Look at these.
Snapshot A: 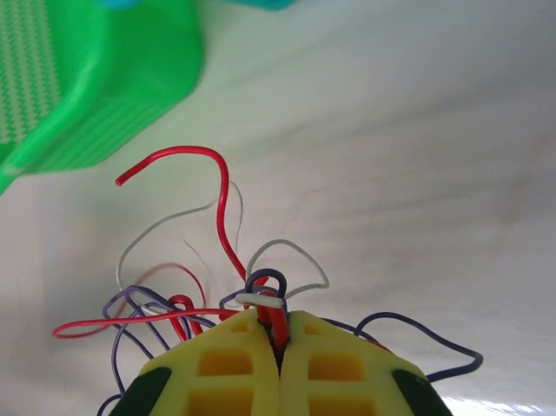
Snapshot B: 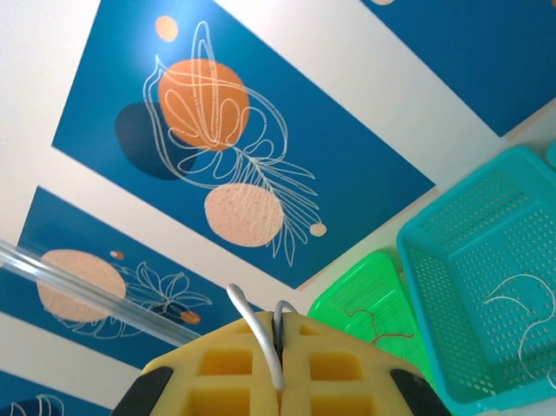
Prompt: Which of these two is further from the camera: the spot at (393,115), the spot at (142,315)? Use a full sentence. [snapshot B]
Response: Between the spot at (142,315) and the spot at (393,115), the one that lies farther from the camera is the spot at (142,315).

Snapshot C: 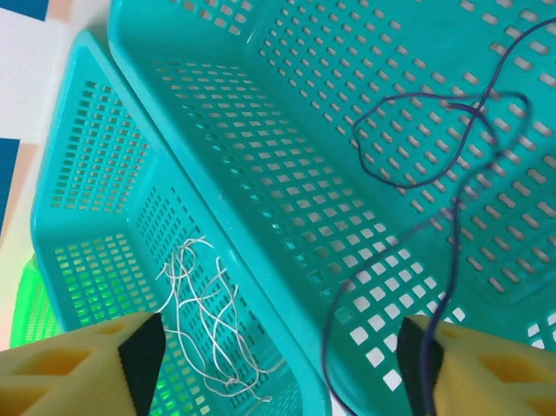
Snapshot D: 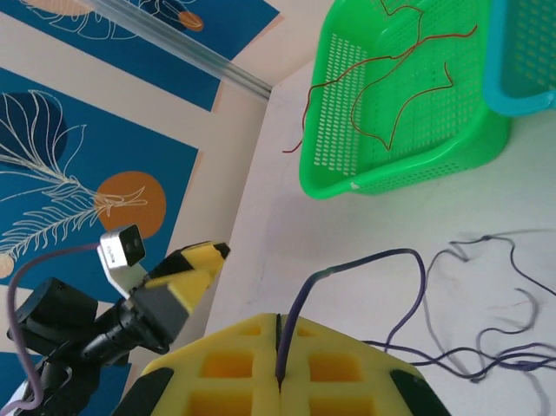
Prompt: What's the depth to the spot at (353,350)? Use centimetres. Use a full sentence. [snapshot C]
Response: Relative to the camera, the spot at (353,350) sits at a depth of 14.0 centimetres.

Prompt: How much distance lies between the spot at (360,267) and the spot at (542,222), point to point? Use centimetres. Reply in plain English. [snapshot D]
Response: Straight-line distance, the spot at (360,267) to the spot at (542,222): 21.4 centimetres.

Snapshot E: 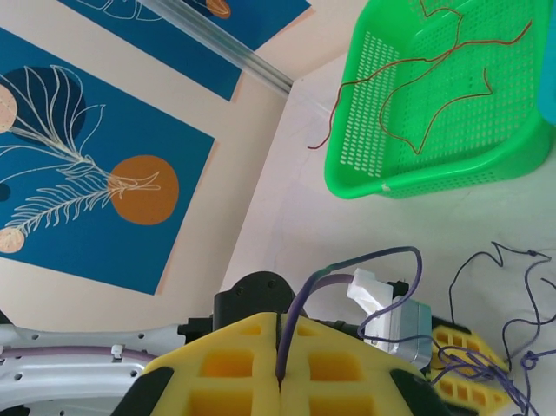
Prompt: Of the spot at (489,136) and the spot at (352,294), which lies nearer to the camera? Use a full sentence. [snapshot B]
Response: Comparing how far the spot at (489,136) and the spot at (352,294) are from the camera, the nearer is the spot at (489,136).

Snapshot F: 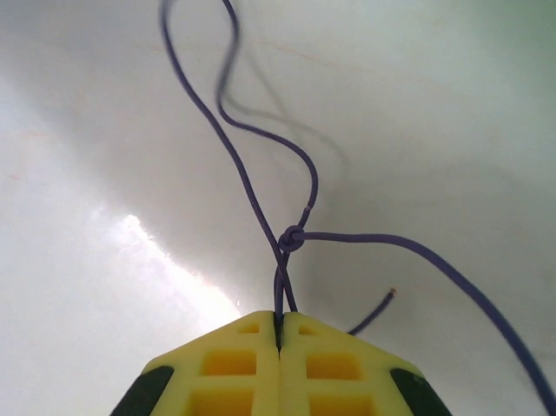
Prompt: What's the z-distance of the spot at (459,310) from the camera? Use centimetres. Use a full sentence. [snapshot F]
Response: The spot at (459,310) sits 10.8 centimetres from the camera.

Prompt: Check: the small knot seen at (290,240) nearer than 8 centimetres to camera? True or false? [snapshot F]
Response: False.

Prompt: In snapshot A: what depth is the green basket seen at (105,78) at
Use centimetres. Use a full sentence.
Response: The distance between the lens and the green basket seen at (105,78) is 18.0 centimetres.

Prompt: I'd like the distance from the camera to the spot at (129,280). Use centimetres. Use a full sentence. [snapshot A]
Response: Relative to the camera, the spot at (129,280) sits at a depth of 32.4 centimetres.

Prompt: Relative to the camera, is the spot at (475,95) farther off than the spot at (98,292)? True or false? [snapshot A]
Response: False.

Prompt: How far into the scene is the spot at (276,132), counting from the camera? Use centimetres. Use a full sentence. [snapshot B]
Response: The spot at (276,132) sits 58.9 centimetres from the camera.

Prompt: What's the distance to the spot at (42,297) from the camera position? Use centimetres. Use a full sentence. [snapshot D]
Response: As far as I can tell, the spot at (42,297) is 35.0 centimetres from the camera.

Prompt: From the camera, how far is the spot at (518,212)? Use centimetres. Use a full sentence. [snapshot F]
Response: The photo places the spot at (518,212) at a depth of 10.3 centimetres.

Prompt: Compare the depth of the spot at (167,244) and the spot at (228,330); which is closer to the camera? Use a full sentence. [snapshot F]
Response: Between the spot at (228,330) and the spot at (167,244), the nearer to the camera turns out to be the spot at (228,330).

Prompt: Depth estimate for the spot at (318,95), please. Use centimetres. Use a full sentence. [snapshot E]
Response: Looking through the camera, the spot at (318,95) is about 77.7 centimetres away.

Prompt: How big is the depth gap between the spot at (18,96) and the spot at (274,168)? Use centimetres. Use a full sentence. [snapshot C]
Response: The spot at (18,96) sits deeper in the scene than the spot at (274,168), by 9.5 centimetres.

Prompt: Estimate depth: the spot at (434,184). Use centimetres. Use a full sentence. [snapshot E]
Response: As far as I can tell, the spot at (434,184) is 37.8 centimetres from the camera.

